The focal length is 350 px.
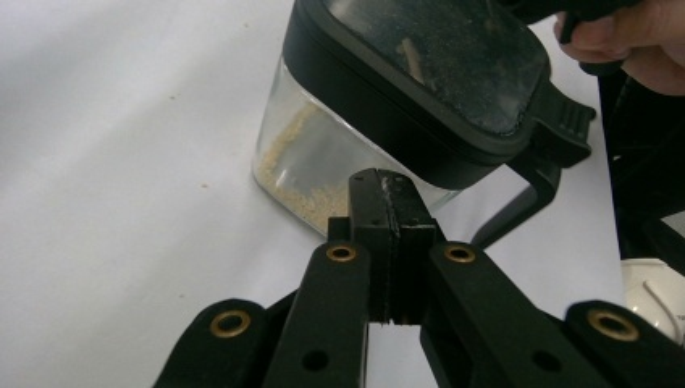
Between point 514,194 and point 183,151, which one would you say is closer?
point 183,151

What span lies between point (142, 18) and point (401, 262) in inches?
7.26

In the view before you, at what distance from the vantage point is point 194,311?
12.4 cm

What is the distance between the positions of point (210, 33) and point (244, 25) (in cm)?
2.2

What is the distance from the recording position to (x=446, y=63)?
3.85 inches

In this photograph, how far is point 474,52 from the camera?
10.5cm

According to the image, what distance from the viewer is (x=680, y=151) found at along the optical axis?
361 mm

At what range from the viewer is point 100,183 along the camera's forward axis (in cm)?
13.3

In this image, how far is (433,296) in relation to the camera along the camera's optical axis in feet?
0.253

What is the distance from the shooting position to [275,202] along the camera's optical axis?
156 millimetres

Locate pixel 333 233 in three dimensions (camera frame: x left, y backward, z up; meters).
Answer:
(0.002, -0.093, -0.010)

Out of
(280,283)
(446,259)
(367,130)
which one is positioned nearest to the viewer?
(446,259)

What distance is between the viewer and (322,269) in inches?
2.72

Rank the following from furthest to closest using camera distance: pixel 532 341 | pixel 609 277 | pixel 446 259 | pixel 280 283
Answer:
pixel 609 277
pixel 280 283
pixel 446 259
pixel 532 341

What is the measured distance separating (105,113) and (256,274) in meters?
0.093

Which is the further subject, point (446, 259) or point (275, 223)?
point (275, 223)

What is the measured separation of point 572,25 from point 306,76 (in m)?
0.138

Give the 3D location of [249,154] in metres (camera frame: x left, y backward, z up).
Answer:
(0.043, -0.163, 0.018)

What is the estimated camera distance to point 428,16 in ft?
0.343

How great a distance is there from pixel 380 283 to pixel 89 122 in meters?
0.138

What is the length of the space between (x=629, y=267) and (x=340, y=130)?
0.232 meters

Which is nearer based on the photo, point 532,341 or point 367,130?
point 532,341

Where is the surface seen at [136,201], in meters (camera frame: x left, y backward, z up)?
(0.080, -0.135, -0.003)
